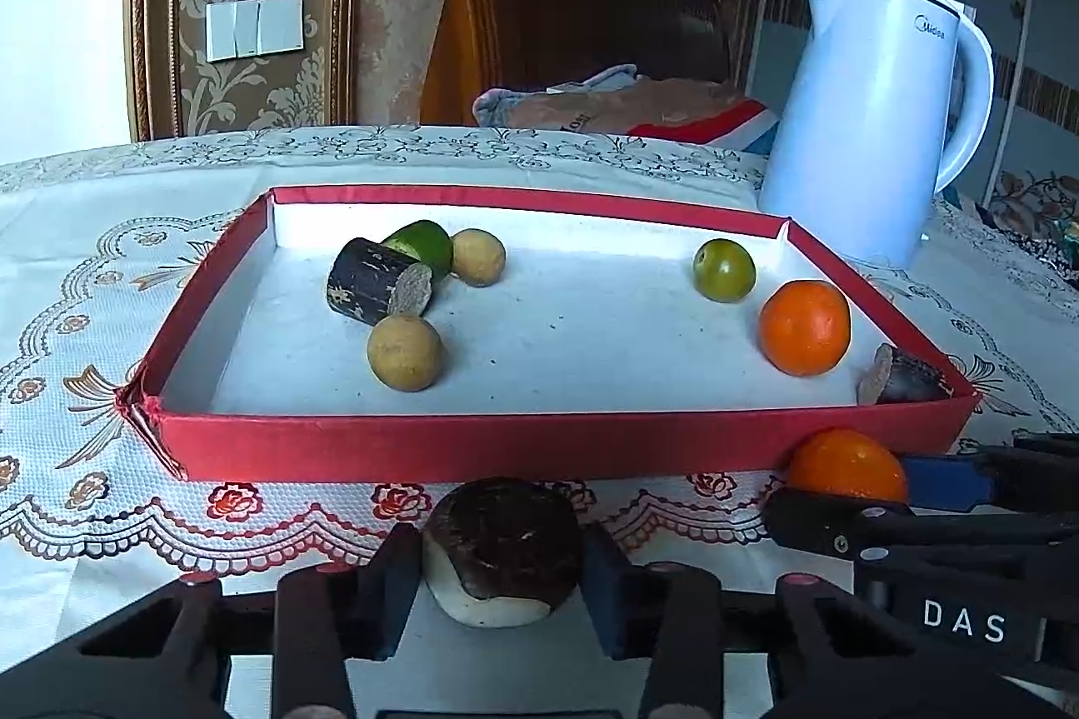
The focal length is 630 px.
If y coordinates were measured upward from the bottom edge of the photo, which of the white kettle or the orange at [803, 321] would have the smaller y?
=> The orange
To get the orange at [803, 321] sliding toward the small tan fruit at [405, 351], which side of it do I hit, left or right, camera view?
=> Right
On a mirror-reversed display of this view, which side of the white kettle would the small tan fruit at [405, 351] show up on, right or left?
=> Right
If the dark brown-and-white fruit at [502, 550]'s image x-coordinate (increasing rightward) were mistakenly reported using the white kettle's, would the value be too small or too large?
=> Too large
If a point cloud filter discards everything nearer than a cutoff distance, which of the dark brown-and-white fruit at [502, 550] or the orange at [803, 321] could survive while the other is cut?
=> The orange
